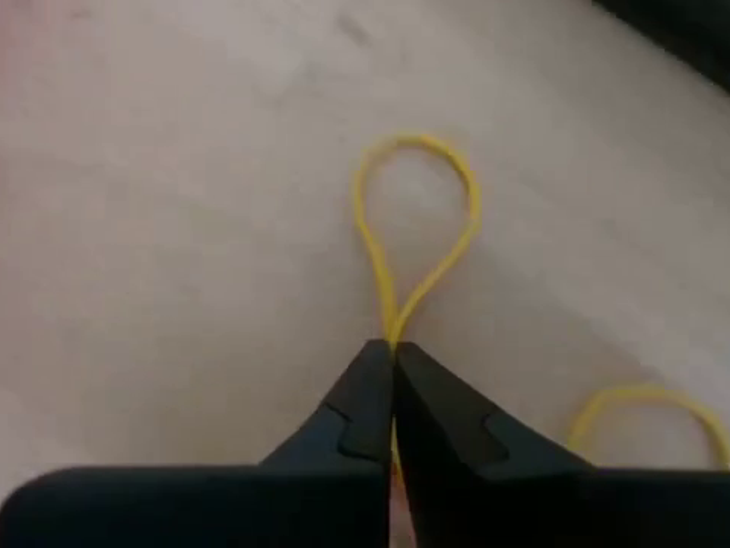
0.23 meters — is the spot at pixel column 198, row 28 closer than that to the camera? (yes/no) yes
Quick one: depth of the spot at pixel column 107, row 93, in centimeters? 12.4 centimeters
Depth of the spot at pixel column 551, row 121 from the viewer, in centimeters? 12.2 centimeters
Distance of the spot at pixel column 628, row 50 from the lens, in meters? 0.122 meters
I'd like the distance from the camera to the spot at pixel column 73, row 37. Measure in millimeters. 125 millimeters
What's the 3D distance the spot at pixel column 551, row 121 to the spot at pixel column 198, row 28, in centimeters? 9.2 centimeters
